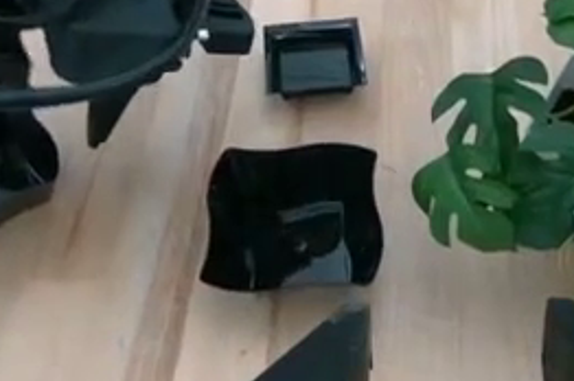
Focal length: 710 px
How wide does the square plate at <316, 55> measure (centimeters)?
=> ~6.2 cm
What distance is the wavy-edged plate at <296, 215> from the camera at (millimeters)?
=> ~375 mm
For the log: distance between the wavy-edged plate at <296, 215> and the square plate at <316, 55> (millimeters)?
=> ~136 mm
